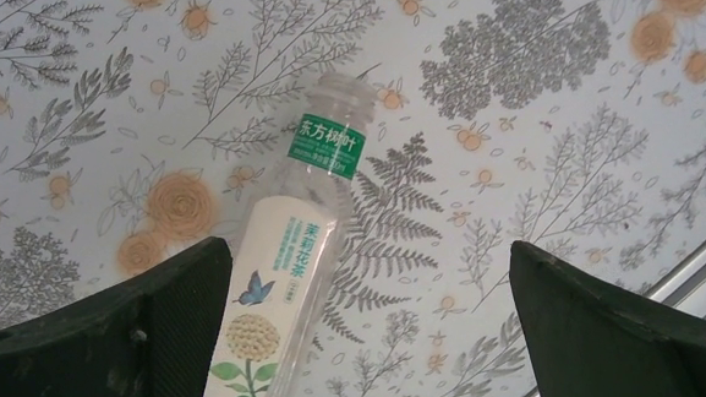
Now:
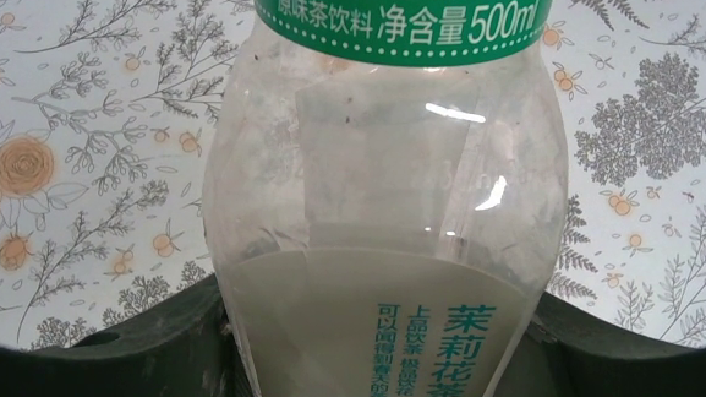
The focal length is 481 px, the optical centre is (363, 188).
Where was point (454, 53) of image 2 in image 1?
moved
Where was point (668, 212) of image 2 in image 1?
[522, 144]
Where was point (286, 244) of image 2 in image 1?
moved
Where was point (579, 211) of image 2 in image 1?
[424, 149]
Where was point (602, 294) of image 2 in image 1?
[447, 233]
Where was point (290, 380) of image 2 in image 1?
moved
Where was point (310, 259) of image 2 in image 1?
moved
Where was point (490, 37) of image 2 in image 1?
moved
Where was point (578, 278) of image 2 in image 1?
[422, 219]
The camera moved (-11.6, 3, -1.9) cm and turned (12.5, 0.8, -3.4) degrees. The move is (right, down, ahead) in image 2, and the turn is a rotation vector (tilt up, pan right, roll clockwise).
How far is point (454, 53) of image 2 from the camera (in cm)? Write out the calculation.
In image 1: it moved, so can't triangulate
Depth ~ 5.7 cm
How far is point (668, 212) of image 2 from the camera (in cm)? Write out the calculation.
In image 1: (522, 144)
Lens distortion: small
With the camera's turn undone = (522, 144) rotated by (-12.5, -0.8, 3.4) degrees = (515, 259)
Shift in x = 515 - 668 = -153 px
Pixels from centre = 515 - 363 = 152 px
Depth = (focal length * move right - pixels from centre * move ahead) / shift = (481 * (-11.6) - 152 * (-1.9)) / (-153) = (-5579.6 - (-288.8)) / (-153) = -5290.8 / (-153) = 34.6 cm
